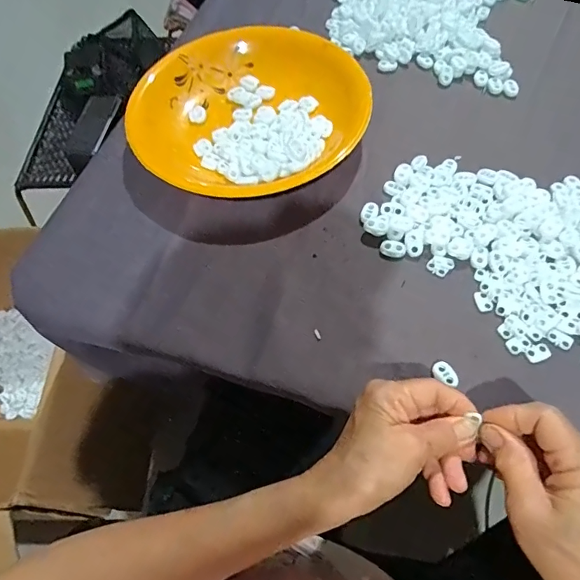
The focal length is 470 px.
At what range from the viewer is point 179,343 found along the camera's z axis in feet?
1.269

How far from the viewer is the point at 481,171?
0.451 m

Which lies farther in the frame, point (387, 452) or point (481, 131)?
point (481, 131)

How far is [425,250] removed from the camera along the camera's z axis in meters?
0.414

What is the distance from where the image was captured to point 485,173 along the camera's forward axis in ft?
1.471

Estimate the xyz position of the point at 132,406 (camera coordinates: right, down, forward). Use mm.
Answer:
(-225, 167, 669)

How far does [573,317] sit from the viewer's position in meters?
0.373

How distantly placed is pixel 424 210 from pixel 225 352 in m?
0.221

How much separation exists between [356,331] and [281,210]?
0.474ft

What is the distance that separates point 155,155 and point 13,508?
1.496 feet

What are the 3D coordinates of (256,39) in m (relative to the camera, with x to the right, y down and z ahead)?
(-0.039, -0.286, 0.535)

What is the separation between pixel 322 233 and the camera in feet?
1.431

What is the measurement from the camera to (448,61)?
1.752 ft

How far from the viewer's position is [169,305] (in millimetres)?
410

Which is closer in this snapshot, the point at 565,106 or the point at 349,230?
the point at 349,230

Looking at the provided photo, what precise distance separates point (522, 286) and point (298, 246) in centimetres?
19.3

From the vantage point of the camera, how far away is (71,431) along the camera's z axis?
24.42 inches

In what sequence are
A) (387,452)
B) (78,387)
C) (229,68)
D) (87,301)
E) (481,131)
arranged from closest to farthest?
(387,452), (87,301), (481,131), (229,68), (78,387)

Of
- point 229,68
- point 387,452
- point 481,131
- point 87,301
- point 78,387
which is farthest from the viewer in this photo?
point 78,387

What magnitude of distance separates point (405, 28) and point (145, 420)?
0.621 m

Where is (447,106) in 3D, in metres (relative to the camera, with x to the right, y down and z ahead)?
(0.171, -0.199, 0.509)

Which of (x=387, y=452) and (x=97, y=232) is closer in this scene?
(x=387, y=452)

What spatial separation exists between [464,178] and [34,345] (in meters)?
0.864
